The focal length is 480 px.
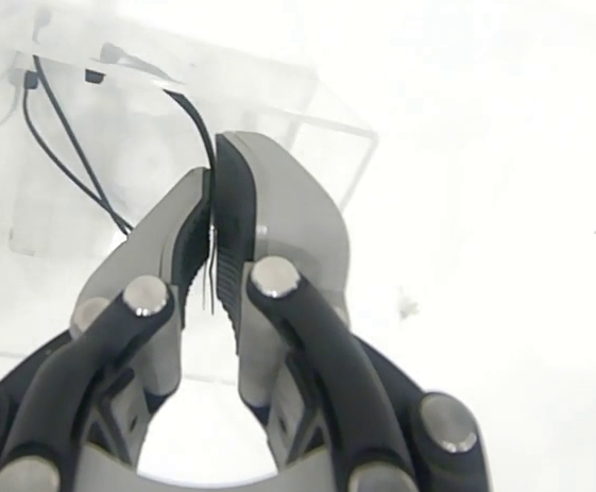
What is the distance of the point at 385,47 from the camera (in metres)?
0.146

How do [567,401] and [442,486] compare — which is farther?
[567,401]

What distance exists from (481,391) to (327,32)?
200 mm

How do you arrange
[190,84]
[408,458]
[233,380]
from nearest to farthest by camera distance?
[408,458], [190,84], [233,380]

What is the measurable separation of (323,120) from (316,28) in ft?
0.101

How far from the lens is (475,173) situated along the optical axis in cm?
18.5

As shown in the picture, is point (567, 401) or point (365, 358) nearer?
point (365, 358)

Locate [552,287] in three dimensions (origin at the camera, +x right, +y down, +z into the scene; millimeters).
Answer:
(105, 14, 233)

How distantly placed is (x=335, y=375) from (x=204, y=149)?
100mm

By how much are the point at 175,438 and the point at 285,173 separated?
188mm

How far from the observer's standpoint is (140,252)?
0.287 feet

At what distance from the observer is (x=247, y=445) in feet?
0.840

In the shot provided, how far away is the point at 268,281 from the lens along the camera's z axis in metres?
0.080

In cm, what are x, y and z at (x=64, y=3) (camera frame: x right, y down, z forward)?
(-6.5, -6.7, 11.3)

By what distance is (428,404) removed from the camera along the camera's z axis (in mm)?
74

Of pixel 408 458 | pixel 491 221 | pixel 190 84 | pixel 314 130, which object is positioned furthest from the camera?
pixel 491 221

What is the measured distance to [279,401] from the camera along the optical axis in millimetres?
82

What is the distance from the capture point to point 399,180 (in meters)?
0.179

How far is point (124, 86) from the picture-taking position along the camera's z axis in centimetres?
13.1

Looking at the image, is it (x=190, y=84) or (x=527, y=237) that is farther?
(x=527, y=237)

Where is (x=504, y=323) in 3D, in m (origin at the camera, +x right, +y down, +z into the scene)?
(0.087, 0.031, 0.240)

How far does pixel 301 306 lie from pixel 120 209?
0.102 meters

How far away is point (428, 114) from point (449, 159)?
0.021 m
